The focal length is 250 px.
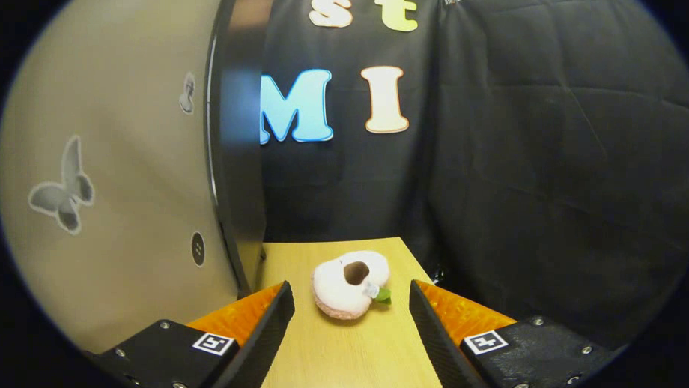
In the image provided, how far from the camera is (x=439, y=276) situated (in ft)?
3.120

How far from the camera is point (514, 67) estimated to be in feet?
1.851

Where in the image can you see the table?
(350, 383)

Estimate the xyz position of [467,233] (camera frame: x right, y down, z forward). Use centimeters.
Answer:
(44.9, 17.1, 79.2)

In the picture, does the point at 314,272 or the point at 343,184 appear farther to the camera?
the point at 343,184

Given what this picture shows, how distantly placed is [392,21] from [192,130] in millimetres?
1120

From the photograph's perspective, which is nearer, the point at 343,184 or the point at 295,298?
the point at 295,298

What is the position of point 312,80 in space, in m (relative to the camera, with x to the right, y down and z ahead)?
(-0.126, -0.492, 0.827)

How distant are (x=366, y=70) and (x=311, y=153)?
451 mm

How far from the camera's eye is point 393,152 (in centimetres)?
92.6

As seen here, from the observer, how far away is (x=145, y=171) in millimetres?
128

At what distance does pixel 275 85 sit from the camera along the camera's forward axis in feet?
2.602

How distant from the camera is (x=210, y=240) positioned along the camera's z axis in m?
0.260

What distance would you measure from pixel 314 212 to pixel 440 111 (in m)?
0.697

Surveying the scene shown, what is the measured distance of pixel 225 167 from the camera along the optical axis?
0.959 ft

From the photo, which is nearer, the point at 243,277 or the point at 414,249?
the point at 243,277

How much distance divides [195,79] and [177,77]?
4.5cm

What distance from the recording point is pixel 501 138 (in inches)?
26.31
